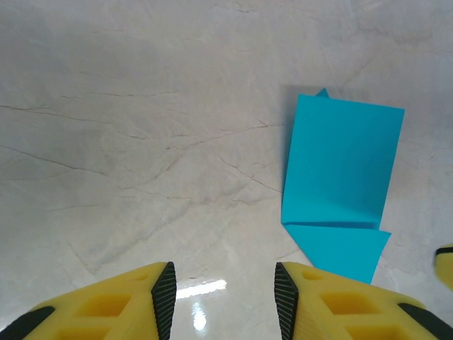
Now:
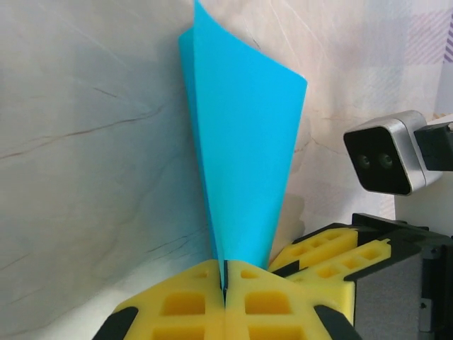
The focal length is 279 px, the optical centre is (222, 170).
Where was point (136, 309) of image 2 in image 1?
on the gripper
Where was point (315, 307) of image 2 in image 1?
on the gripper
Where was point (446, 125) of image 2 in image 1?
out of view
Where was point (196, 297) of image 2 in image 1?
on the gripper
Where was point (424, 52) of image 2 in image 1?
out of view
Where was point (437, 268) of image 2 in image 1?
out of view
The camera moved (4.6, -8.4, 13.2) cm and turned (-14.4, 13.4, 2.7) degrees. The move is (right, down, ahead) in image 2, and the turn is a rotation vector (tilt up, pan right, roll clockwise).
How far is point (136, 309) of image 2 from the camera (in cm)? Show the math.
Match in image 1: it moves with the camera, so can't triangulate
Depth by eye ≈ 6.2 cm
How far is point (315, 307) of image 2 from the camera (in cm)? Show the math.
Match in image 1: it moves with the camera, so can't triangulate
Depth by eye ≈ 6.2 cm
